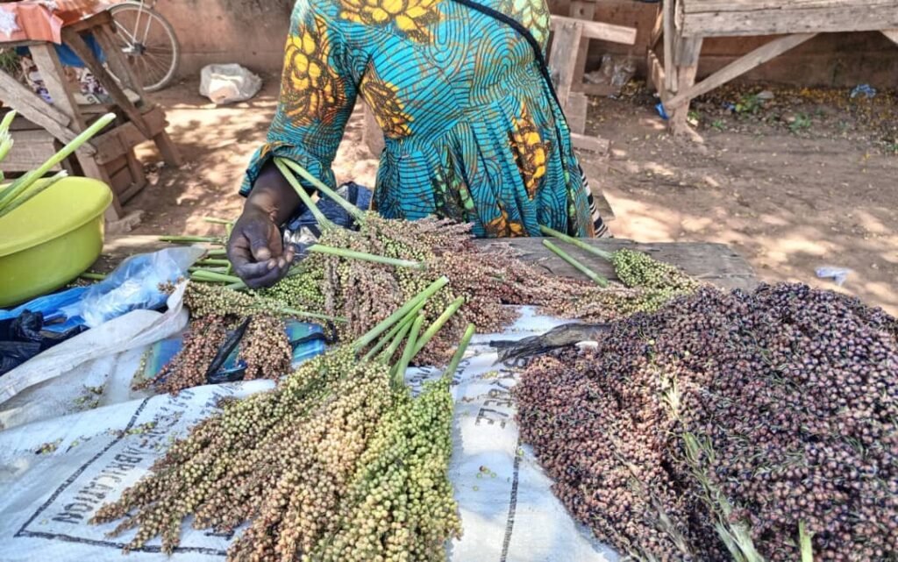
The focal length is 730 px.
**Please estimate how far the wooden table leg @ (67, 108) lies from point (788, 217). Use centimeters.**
Approximately 277.1 centimeters.

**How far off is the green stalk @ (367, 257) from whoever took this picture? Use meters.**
About 1.006 meters from the camera.

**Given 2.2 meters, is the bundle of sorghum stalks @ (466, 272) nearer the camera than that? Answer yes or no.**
yes

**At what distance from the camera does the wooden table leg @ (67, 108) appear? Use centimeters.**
272.8 centimeters from the camera.

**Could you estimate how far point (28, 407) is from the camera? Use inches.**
Close to 37.4 inches.

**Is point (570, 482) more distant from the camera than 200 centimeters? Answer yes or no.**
no

